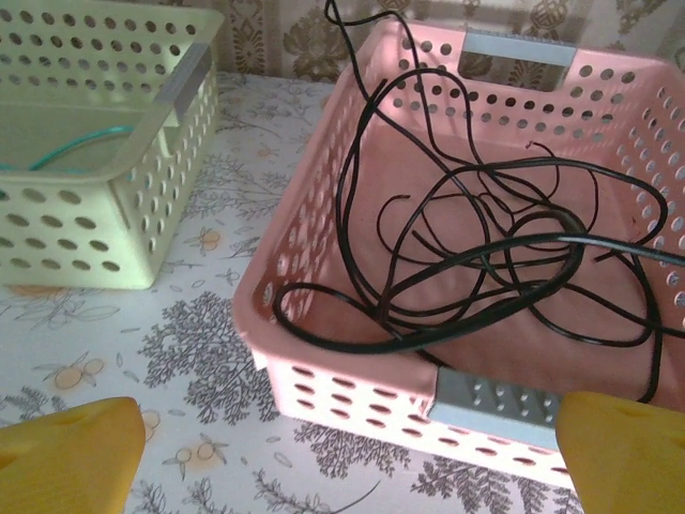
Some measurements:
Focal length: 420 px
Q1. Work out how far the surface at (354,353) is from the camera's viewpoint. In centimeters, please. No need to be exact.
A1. About 12 cm.

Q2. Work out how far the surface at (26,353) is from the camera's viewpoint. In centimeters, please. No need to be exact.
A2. About 20 cm.

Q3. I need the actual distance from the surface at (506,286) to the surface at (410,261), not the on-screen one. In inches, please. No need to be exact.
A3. About 2 in.

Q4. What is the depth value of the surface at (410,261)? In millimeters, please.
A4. About 254 mm.

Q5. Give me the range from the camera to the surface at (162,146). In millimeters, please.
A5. About 222 mm.

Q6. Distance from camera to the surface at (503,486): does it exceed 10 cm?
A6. Yes.

